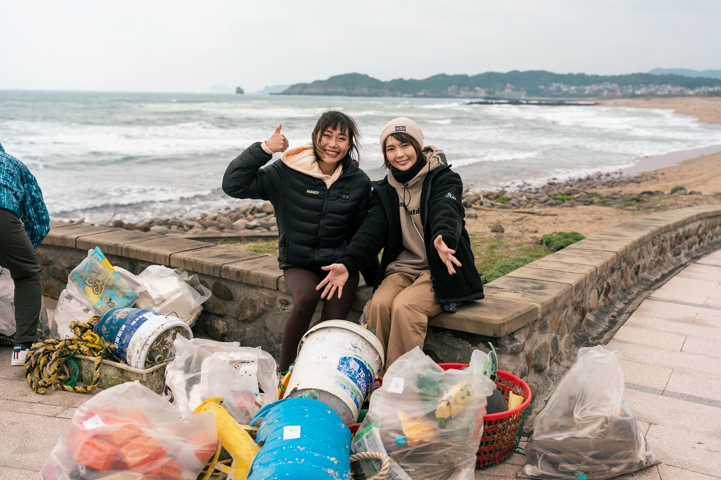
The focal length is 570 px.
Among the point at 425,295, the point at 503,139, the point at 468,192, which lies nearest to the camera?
the point at 425,295

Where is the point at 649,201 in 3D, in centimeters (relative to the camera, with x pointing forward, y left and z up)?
(1223, -620, 83)

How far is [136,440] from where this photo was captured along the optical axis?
202cm

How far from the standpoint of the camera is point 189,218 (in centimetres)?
1201

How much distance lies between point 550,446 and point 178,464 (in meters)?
1.53

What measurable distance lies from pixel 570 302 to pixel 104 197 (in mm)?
13590

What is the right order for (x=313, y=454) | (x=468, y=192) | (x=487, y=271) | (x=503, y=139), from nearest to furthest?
(x=313, y=454)
(x=487, y=271)
(x=468, y=192)
(x=503, y=139)

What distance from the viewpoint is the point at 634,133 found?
122 feet

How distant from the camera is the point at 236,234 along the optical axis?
890 centimetres

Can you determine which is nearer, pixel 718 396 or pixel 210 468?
pixel 210 468

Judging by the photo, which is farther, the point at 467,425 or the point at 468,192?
the point at 468,192

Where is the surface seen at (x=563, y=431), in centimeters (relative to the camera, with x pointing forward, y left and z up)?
(245, -87, -82)

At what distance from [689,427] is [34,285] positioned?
3.80 m

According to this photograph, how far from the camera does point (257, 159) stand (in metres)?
3.35

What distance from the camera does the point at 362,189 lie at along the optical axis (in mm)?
3445

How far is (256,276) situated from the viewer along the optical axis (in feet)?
12.1

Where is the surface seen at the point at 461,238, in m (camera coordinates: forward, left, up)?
(3.04, -0.54, 0.01)

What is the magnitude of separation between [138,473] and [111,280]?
6.51ft

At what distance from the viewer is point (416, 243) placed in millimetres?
3232

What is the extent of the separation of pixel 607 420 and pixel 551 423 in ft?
0.75

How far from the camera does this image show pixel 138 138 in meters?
29.7

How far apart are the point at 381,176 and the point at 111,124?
978 inches
